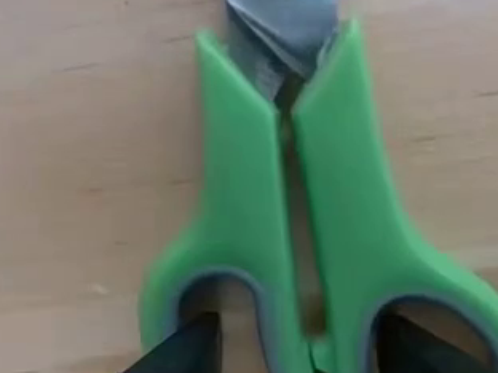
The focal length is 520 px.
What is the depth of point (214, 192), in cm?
8.8
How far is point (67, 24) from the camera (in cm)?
7.5
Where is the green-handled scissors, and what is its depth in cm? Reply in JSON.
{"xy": [385, 268], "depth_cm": 9.3}
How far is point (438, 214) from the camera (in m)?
0.092
